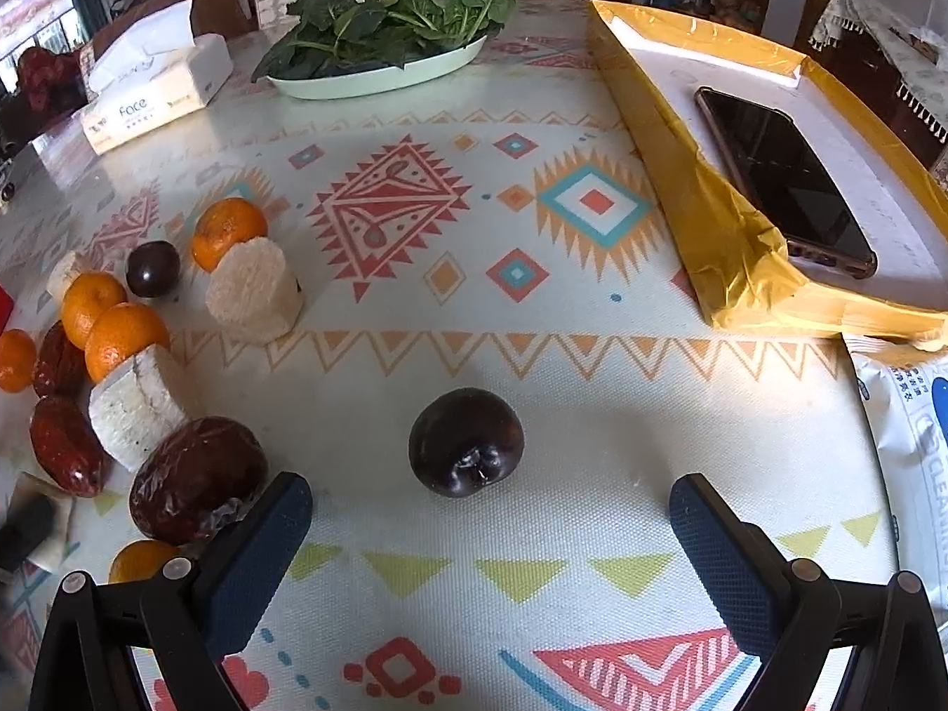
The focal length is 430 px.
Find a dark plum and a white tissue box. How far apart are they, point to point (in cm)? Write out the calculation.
Dark plum: pixel (466, 439), depth ~ 9.9 cm
White tissue box: pixel (178, 97), depth ~ 24.0 cm
Gap across the image ~ 34.3 cm
Depth gap = 24.0 - 9.9 = 14.1 cm
Straight-line distance = sqrt(gap across the image**2 + depth gap**2) = sqrt(34.3**2 + 14.1**2) = 37.1 cm
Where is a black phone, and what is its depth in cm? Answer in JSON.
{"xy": [778, 173], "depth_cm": 17.6}
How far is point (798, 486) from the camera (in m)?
0.109
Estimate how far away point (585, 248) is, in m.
0.161
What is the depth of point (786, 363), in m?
0.133
